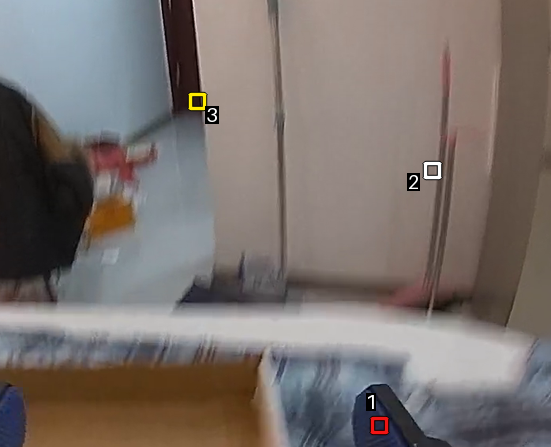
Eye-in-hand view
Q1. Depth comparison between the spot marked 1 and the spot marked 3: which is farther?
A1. The spot marked 3.

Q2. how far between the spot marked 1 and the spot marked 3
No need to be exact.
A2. 4.4m.

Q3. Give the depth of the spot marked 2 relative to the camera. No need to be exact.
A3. 1.5m.

